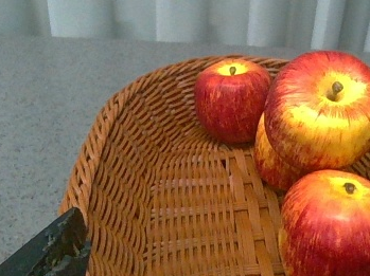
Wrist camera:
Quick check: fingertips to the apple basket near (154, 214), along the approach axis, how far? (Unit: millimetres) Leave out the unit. 150
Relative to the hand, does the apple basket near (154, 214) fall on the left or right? left
